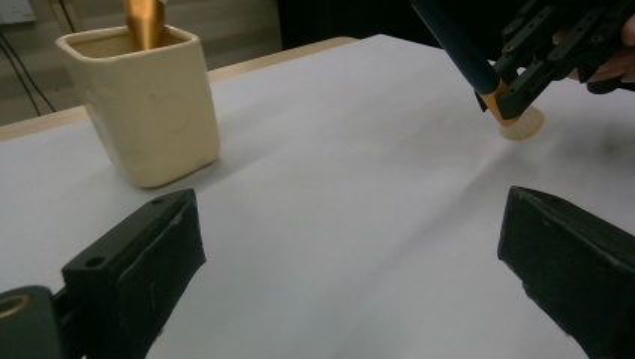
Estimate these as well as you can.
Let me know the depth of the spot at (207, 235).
23.2 centimeters

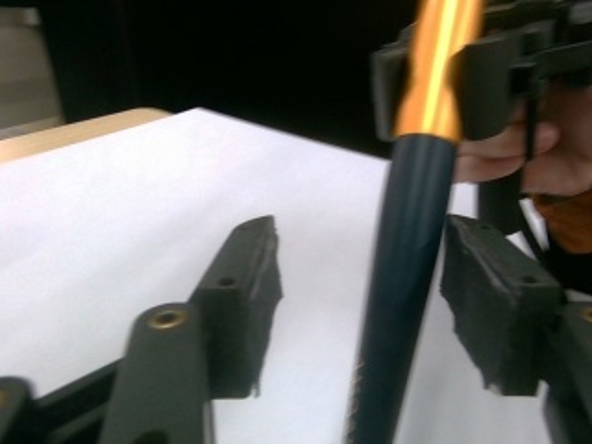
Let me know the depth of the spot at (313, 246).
33.8 centimeters

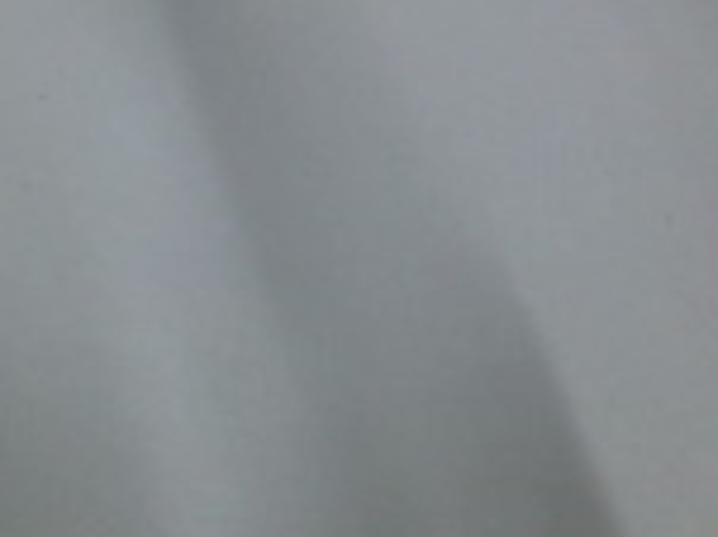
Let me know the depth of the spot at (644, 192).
16.1 centimeters

